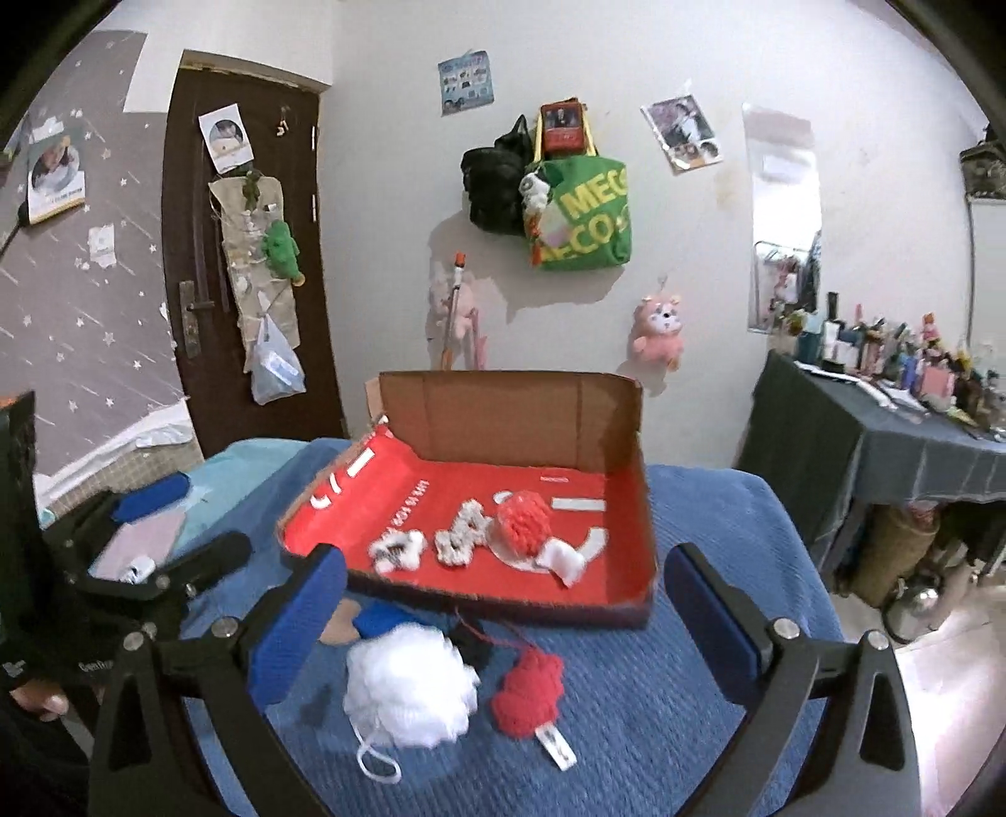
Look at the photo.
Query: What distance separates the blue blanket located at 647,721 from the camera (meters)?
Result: About 0.204 meters.
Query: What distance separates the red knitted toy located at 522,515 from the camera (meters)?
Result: About 0.358 meters.
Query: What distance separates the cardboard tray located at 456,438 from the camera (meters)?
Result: About 0.537 meters.
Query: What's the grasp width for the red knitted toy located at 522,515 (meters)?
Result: About 0.054 meters.
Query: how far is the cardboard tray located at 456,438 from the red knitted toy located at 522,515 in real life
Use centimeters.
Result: About 21.1 centimeters.
